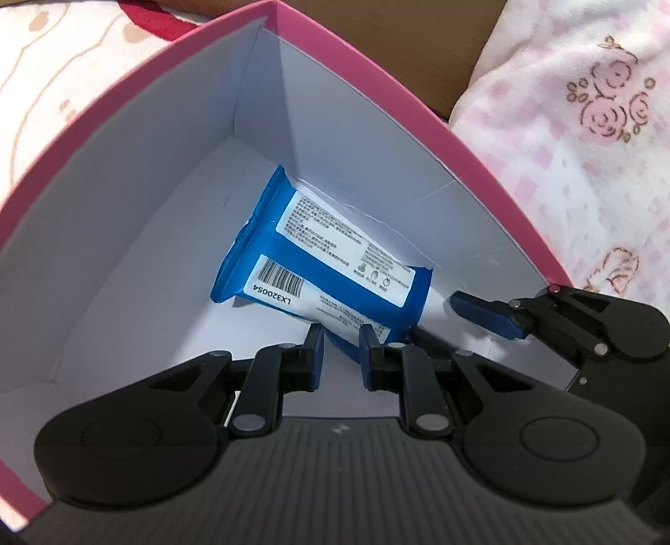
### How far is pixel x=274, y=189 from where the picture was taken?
16.8 cm

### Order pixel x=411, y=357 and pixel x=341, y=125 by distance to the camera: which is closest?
pixel x=411, y=357

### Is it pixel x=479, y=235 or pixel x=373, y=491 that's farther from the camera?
pixel x=479, y=235

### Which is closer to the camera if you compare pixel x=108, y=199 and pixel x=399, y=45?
pixel x=108, y=199

